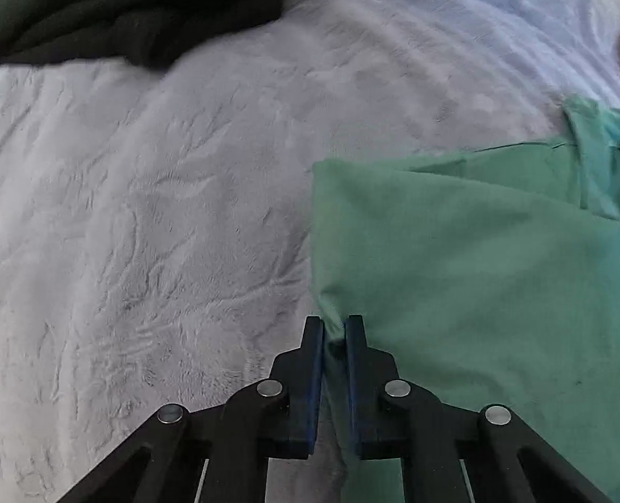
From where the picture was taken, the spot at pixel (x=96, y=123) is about 0.163 meters away.
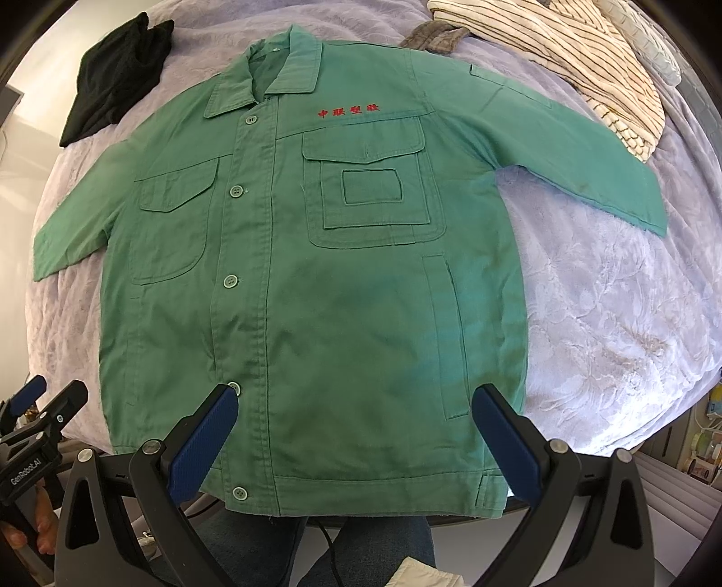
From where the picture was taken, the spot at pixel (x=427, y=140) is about 0.254 meters away.
